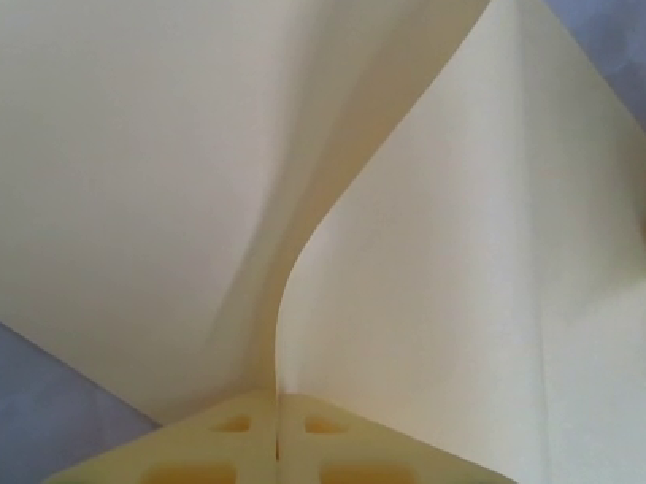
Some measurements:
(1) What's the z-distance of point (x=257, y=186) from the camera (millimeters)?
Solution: About 90 millimeters.
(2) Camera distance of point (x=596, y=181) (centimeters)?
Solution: About 12.3 centimeters.
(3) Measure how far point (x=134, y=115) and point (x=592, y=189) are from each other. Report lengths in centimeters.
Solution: About 8.7 centimeters.
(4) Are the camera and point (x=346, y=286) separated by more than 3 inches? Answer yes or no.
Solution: Yes.
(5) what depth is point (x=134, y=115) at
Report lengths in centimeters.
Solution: About 8.1 centimeters.
